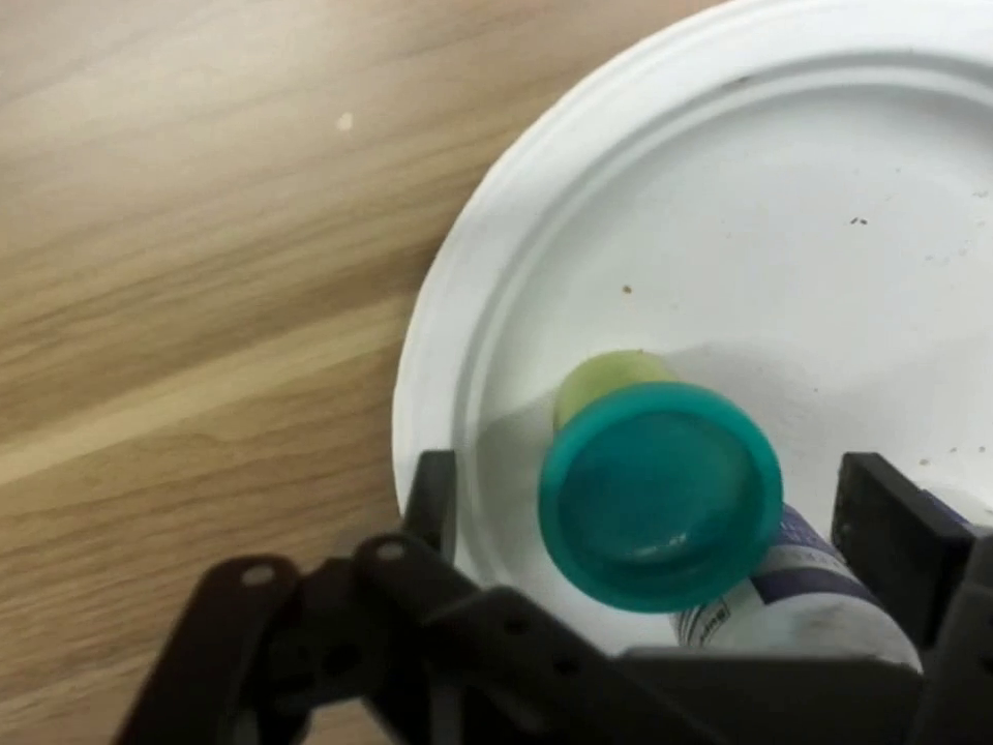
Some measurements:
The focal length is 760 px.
Looking at the picture, what's the actual width of the teal lid at column 658, row 498 (m)? Roughly is fine. Approximately 0.05 m.
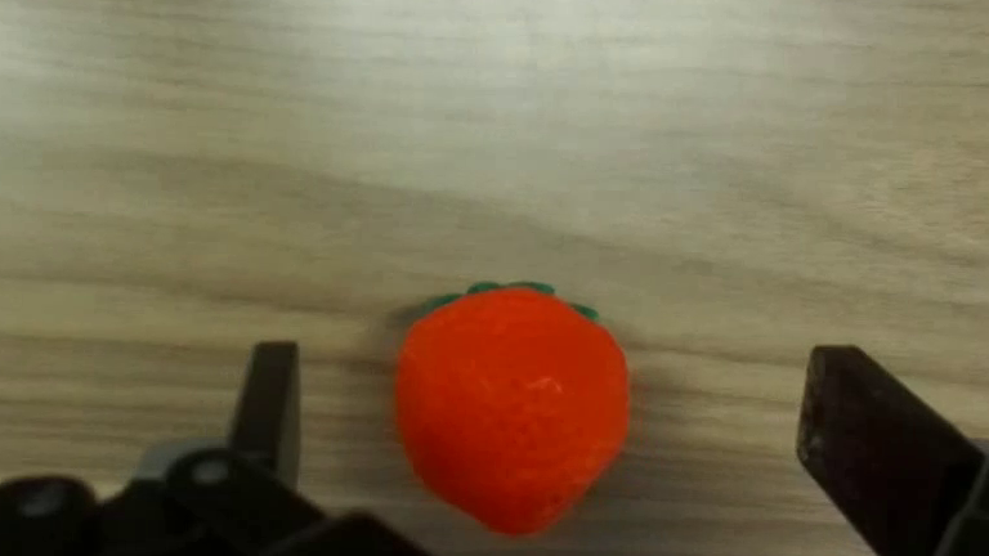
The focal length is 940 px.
Looking at the picture, what's the actual width of the red strawberry toy at column 514, row 408 (m)? Roughly is fine. Approximately 0.04 m.
